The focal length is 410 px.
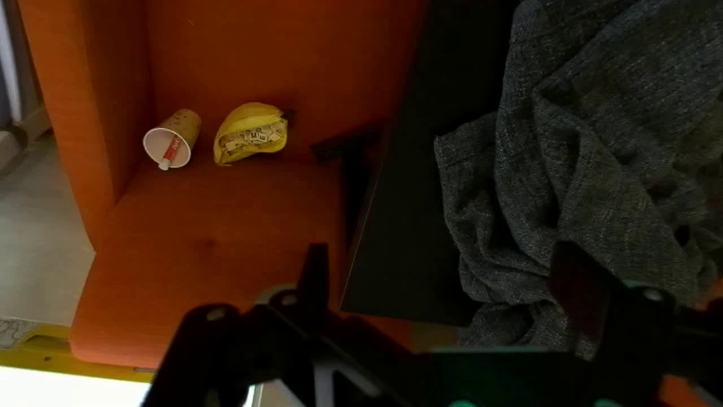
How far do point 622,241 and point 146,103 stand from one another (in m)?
0.832

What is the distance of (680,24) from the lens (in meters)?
0.376

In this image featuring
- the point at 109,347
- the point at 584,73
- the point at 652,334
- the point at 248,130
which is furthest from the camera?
the point at 248,130

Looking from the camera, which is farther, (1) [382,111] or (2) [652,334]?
(1) [382,111]

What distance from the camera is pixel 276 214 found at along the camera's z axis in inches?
32.92

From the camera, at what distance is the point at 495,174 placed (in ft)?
1.546

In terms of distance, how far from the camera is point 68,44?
0.572 m

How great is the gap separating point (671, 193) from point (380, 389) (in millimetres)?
515

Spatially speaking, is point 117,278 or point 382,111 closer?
point 117,278

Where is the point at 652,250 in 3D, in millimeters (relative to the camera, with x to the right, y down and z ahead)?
(306, 47, 440)

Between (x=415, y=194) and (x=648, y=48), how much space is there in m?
0.271

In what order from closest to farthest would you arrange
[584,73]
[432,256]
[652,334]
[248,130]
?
[652,334] < [584,73] < [432,256] < [248,130]

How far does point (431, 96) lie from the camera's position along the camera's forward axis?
0.441 meters

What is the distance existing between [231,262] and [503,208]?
51.0 cm

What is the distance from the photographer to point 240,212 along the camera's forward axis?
0.824 metres

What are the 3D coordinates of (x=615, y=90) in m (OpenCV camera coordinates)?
(0.247, -0.113, 0.408)

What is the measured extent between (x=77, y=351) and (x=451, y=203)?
671mm

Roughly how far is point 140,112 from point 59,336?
43.8 centimetres

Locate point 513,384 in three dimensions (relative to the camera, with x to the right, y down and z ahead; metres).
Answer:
(0.031, 0.037, 0.086)

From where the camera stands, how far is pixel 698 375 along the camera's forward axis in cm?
11.4

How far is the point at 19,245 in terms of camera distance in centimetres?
83.2

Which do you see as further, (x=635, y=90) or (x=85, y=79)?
(x=85, y=79)

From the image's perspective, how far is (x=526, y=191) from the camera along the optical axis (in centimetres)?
46.2
